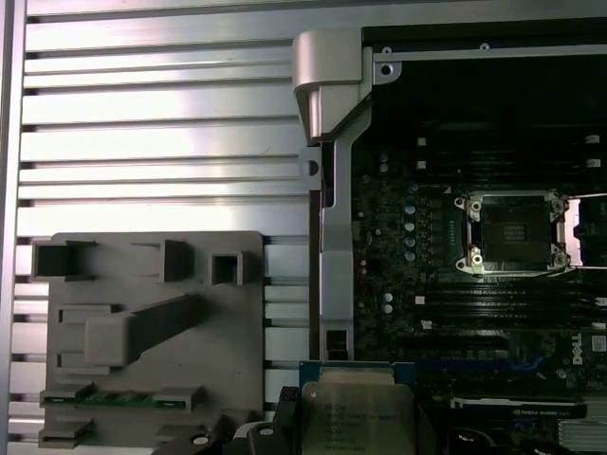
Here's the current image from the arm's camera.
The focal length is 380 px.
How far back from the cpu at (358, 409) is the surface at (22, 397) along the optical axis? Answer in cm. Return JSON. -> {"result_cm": 24.5}
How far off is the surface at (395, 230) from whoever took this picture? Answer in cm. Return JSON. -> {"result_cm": 33.2}
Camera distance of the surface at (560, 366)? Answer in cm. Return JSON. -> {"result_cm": 31.5}
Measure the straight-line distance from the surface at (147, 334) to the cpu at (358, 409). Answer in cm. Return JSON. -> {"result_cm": 17.4}
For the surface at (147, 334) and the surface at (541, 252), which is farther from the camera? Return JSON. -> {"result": "surface at (541, 252)"}
